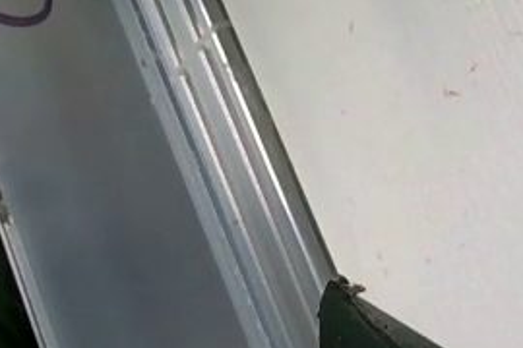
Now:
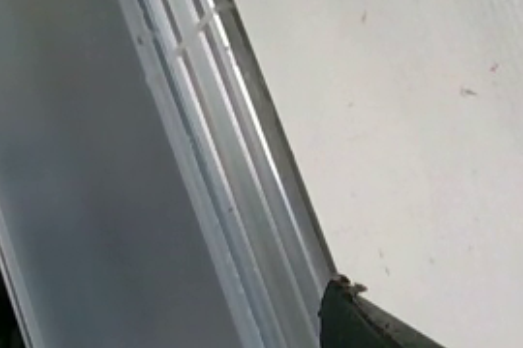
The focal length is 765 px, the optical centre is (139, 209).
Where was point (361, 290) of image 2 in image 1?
[360, 291]
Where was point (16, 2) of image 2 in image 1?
[30, 37]
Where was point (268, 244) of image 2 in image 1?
[273, 254]
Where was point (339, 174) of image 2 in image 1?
[336, 181]
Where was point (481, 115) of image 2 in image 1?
[464, 114]
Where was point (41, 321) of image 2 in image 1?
[62, 346]
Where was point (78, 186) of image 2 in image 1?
[92, 209]
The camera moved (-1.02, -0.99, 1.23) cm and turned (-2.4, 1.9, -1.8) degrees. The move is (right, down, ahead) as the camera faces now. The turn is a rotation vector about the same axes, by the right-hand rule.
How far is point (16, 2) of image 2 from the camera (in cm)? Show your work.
In image 1: (30, 37)
Lens distortion: small
Corrected for the turn = (30, 37) rotated by (2.4, -1.9, 1.8) degrees = (9, -2)
Disparity in x = 9 - 16 = -7 px, too small to triangulate
Depth ≈ 66.7 cm
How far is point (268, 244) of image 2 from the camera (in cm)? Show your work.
In image 1: (273, 254)
Lens distortion: small
Corrected for the turn = (273, 254) rotated by (2.4, -1.9, 1.8) degrees = (246, 226)
Disparity in x = 246 - 268 = -22 px
Pixels from centre = 246 - 139 = 107 px
Depth = (focal length · move right - pixels from centre · move ahead) / disparity = (765 · (-1.02) - 107 · 1.23) / (-22) = (-780.3 - 131.61) / (-22) = -911.91 / (-22) = 41.5 cm
